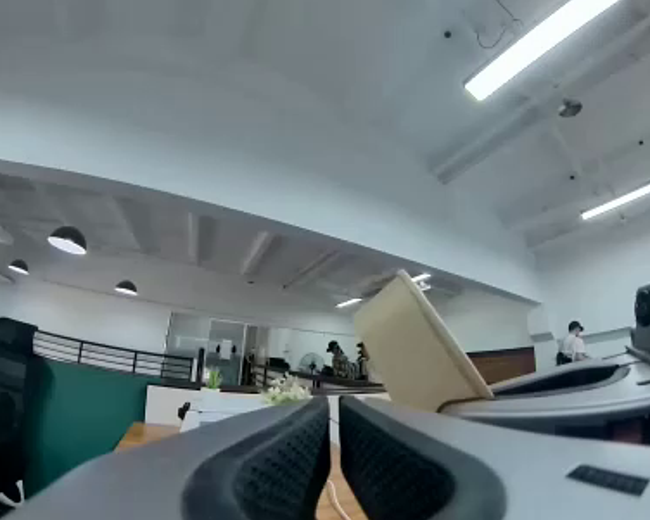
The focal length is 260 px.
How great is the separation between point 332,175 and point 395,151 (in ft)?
3.407

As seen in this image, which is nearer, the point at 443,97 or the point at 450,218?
the point at 443,97

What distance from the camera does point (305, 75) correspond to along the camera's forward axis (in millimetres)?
2234

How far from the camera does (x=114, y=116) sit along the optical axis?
59.25 inches

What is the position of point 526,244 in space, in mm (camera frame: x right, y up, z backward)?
(3489, 303, -3880)

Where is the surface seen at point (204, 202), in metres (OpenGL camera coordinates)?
(-0.796, 0.384, -1.641)

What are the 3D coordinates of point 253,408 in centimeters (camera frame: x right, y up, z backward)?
(-23.4, -47.9, -75.7)

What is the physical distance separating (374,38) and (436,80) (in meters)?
0.711

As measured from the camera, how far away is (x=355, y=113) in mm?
2586

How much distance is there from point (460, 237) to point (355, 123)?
5.788ft

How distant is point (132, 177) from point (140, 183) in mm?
83

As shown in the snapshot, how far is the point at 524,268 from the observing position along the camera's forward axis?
3586 mm

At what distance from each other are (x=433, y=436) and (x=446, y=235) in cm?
301.1

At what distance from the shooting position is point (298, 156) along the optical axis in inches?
83.52

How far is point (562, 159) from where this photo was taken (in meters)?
2.463

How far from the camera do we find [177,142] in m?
1.669

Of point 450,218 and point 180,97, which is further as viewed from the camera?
point 450,218

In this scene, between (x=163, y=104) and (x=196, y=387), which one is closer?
(x=196, y=387)

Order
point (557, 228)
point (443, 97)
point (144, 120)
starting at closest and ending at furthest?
1. point (144, 120)
2. point (443, 97)
3. point (557, 228)

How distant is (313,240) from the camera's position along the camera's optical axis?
2.097 metres

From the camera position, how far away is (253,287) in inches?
219.85

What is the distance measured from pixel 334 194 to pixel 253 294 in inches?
156.44

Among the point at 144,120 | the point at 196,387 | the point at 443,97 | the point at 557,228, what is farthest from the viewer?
the point at 557,228
